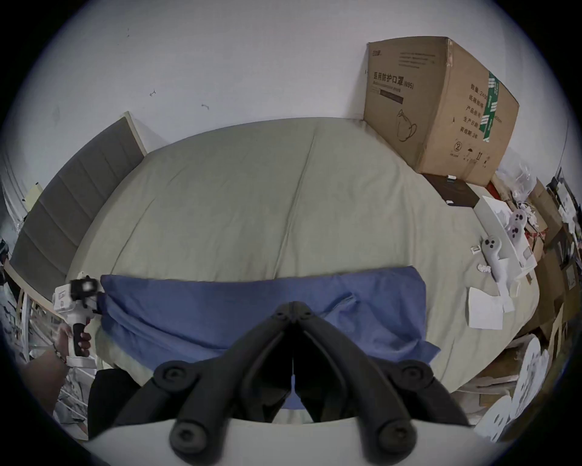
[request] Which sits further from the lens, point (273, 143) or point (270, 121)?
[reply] point (270, 121)
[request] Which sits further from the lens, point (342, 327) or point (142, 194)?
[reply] point (142, 194)
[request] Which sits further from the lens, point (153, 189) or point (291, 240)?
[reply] point (153, 189)
